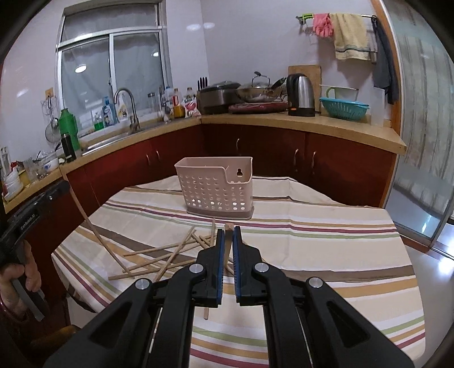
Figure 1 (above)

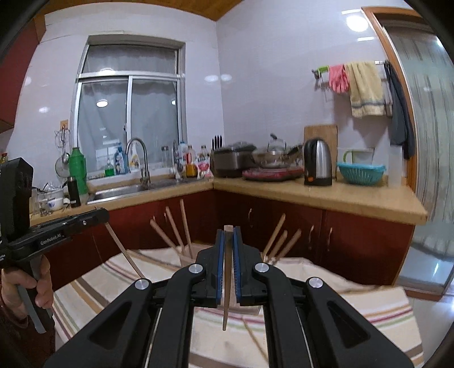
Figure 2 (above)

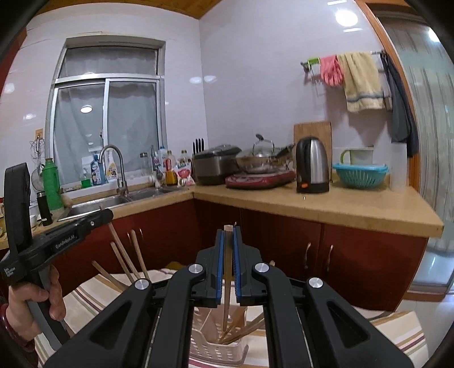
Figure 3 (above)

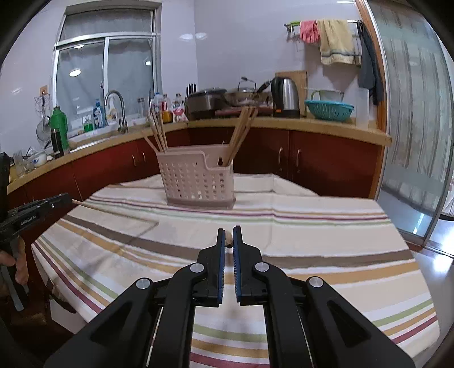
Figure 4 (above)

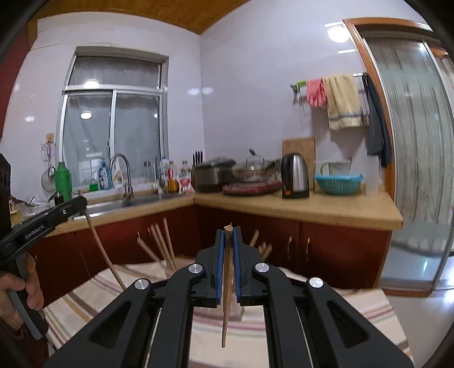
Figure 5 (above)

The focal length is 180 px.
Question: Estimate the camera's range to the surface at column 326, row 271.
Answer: Roughly 56.8 centimetres.

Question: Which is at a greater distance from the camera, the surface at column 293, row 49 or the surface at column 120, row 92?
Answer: The surface at column 120, row 92.

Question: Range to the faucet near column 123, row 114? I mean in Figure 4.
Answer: Roughly 109.7 centimetres.

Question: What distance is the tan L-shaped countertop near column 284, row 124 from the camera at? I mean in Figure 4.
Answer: Roughly 64.5 centimetres.

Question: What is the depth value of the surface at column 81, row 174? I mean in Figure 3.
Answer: Roughly 96.7 centimetres.

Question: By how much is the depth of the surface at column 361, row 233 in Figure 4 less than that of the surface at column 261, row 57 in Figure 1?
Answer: 79.9 centimetres.

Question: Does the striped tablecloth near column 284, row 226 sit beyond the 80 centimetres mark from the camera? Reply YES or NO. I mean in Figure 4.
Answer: NO.

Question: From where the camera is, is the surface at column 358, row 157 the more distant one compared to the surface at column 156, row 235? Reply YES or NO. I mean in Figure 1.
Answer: YES.

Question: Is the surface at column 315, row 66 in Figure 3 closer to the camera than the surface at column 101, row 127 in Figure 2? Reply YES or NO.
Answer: YES.

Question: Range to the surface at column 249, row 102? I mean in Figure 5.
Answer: Roughly 138.4 centimetres.

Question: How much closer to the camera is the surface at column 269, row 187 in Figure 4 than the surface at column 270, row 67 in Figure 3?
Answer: 47.7 centimetres.

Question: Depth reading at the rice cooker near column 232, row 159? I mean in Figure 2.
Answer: Roughly 116.2 centimetres.

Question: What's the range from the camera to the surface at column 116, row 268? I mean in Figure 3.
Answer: Roughly 68.1 centimetres.

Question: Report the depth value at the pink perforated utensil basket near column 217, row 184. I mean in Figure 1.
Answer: Roughly 39.9 centimetres.

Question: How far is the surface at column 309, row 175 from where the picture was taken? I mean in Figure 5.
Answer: Roughly 106.3 centimetres.

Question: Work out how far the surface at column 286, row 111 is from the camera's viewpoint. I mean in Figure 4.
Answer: Roughly 77.3 centimetres.

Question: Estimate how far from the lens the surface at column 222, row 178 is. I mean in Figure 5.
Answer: Roughly 122.8 centimetres.

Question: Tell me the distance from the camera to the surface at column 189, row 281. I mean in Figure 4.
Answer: Roughly 6.7 centimetres.

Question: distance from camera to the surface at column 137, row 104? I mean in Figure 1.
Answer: Roughly 135.1 centimetres.

